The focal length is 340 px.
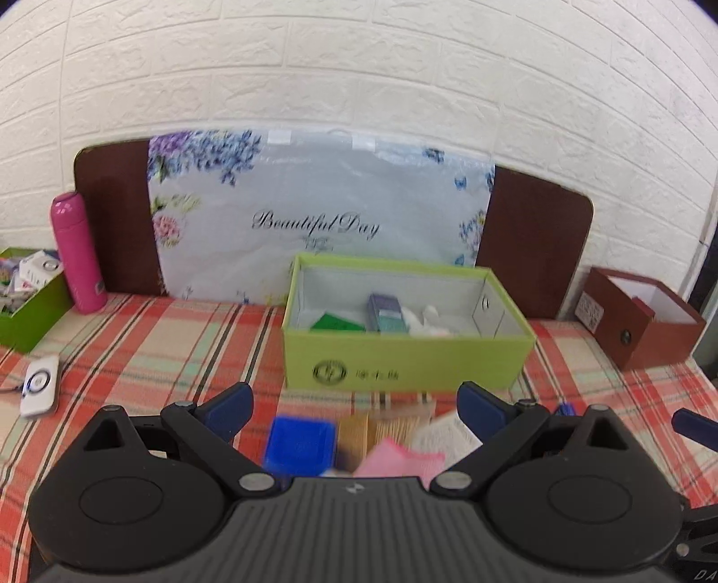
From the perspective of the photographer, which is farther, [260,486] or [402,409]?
[402,409]

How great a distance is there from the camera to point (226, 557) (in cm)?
3.6

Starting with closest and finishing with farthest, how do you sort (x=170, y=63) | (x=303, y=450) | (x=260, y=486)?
(x=260, y=486), (x=303, y=450), (x=170, y=63)

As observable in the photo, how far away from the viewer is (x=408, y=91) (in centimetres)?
37.3

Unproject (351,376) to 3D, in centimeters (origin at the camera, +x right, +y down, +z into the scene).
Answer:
(-0.3, 7.8, 35.1)

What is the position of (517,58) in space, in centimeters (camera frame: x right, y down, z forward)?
(23.3, -35.0, 33.7)

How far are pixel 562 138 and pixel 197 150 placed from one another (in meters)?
0.540

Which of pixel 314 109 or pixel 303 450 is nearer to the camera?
pixel 303 450

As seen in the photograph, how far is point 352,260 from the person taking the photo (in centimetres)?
44.7

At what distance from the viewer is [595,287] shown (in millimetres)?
502

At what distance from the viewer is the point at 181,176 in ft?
1.277

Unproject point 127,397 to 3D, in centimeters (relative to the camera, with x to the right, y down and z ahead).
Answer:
(-26.1, 10.8, 30.9)

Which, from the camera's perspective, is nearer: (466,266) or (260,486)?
(260,486)

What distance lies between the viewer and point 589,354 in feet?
1.505

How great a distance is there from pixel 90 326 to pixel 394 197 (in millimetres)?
492

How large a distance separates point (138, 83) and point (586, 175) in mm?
718

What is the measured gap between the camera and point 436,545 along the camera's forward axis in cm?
4.0

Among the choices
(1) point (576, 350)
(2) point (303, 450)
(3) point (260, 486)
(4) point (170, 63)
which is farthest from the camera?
(1) point (576, 350)

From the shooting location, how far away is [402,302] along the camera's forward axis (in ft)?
1.590

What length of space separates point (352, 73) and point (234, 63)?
0.159 meters

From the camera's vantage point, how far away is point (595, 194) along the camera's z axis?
1.478 feet

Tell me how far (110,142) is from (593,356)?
842 mm

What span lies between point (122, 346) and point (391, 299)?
1.265 feet
